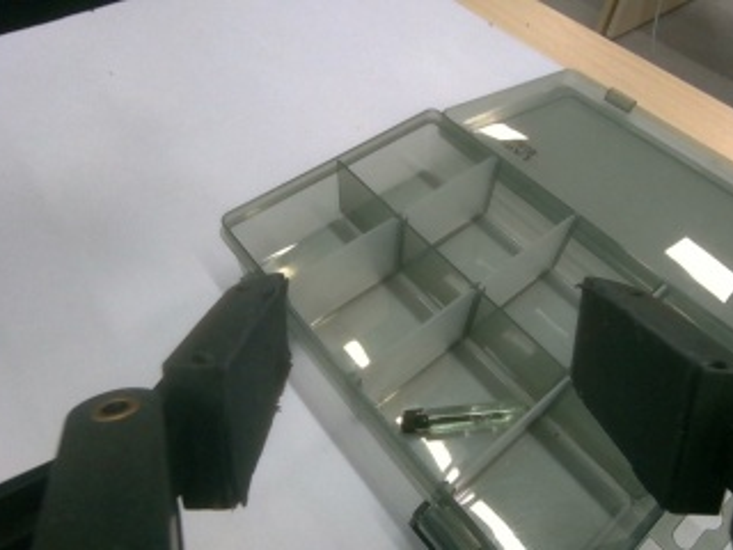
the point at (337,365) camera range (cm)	17.7
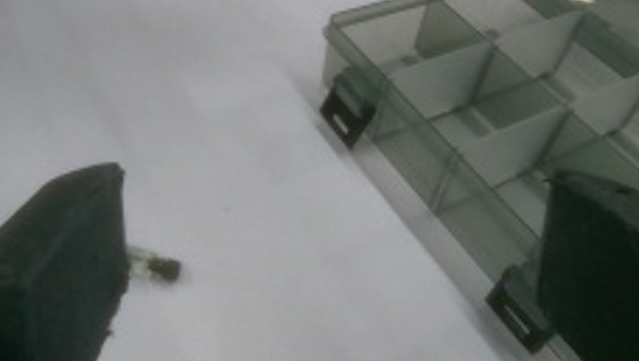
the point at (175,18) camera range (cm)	34.2
